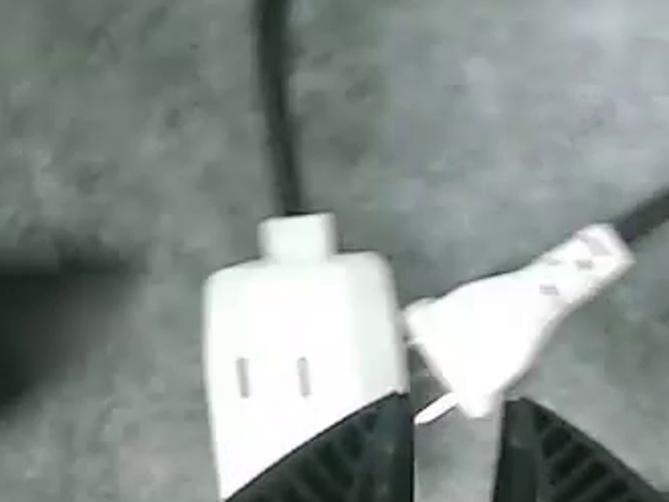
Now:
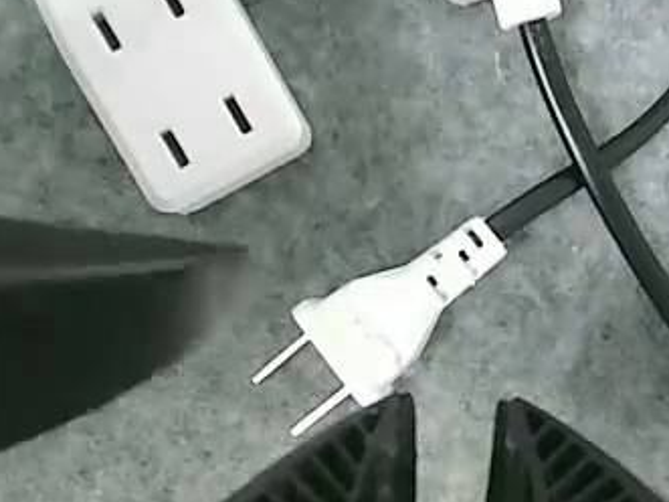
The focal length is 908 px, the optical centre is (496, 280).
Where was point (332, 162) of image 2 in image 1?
[503, 150]
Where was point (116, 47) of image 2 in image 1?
moved
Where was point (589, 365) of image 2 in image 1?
out of view
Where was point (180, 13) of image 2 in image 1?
moved
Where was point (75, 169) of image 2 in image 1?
[248, 152]
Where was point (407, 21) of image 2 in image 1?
out of view
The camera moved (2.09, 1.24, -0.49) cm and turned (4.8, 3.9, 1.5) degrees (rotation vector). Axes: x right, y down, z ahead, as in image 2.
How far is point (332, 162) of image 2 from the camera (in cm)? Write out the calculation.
Match in image 1: (503, 150)
Lens distortion: small
With the camera's turn undone = (503, 150) rotated by (-4.8, -3.9, -1.5) degrees = (439, 227)
Shift in x = 439 - 332 = 107 px
Pixels from centre = 439 - 496 = -57 px
Depth = (focal length * move right - pixels from centre * move ahead) / shift = (908 * 2.09 - (-57) * (-0.49)) / 107 = (1897.72 - 27.93) / 107 = 1869.79 / 107 = 17.5 cm
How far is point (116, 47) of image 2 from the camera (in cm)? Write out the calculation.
Match in image 1: it moved, so can't triangulate
Depth by eye ≈ 15.7 cm
